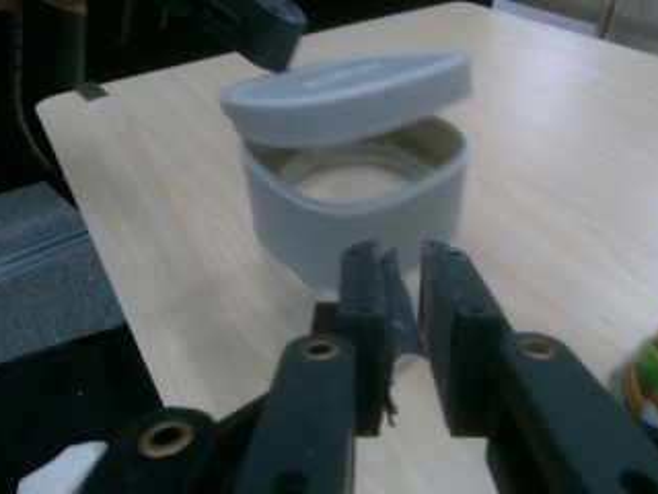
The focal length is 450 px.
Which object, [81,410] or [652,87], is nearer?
[81,410]

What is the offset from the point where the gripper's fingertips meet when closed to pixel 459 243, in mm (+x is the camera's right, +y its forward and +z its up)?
(64, 159, 8)

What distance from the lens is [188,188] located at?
0.336 meters

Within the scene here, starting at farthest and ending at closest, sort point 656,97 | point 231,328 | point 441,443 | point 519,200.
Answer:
point 656,97
point 519,200
point 231,328
point 441,443

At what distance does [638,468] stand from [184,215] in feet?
0.987

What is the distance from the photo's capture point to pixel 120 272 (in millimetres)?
272

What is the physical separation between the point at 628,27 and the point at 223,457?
5.636ft

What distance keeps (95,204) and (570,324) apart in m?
0.313

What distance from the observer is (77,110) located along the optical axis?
17.39 inches

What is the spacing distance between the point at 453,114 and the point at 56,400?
37.2cm

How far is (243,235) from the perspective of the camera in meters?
0.290

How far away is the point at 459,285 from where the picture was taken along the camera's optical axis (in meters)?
0.084

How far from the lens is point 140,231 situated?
301 mm

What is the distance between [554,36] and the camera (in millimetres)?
546

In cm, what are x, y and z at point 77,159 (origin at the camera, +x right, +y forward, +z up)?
(-20.3, 37.4, 7.1)

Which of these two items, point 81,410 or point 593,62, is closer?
point 81,410

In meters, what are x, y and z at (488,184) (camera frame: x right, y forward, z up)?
(0.115, 0.316, 0.045)

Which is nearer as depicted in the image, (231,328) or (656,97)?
(231,328)

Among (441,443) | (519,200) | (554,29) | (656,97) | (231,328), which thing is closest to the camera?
(441,443)

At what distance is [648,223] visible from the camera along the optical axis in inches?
10.73

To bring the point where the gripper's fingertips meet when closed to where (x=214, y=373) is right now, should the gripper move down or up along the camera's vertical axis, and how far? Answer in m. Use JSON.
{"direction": "down", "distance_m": 0.053}

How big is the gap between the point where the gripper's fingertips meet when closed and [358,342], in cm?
4.0

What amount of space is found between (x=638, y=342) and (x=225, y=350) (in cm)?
20.3

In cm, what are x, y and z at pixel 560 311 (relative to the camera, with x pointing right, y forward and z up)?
(12.1, 22.5, -3.4)

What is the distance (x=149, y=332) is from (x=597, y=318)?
0.231 meters

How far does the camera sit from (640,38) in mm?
1296

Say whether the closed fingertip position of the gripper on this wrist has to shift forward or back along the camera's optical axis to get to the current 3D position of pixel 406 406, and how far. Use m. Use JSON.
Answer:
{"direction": "forward", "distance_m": 0.081}
